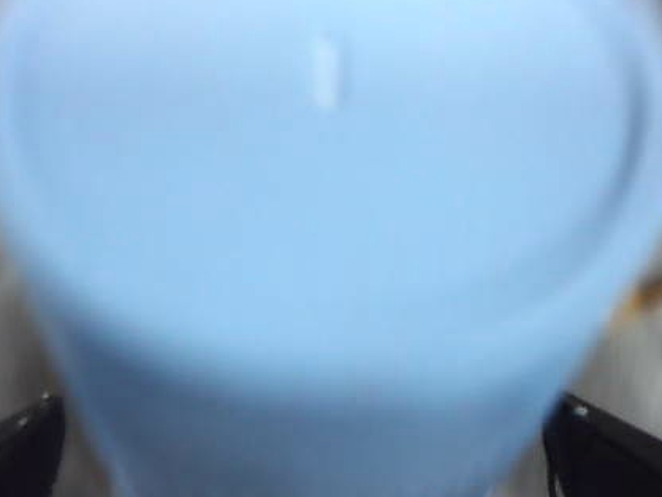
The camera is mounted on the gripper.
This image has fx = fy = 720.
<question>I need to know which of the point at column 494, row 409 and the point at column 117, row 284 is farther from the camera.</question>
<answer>The point at column 494, row 409</answer>
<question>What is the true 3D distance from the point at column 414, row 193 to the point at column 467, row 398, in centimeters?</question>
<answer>~1.9 cm</answer>
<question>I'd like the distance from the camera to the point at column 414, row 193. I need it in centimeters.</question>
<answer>~6.1 cm</answer>
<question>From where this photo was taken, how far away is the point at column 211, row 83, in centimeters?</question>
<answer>~6.5 cm</answer>
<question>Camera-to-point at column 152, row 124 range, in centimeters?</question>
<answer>~6.3 cm</answer>
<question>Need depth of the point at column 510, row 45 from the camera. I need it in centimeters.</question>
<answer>~6.7 cm</answer>
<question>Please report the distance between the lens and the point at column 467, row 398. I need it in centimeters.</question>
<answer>~6.3 cm</answer>
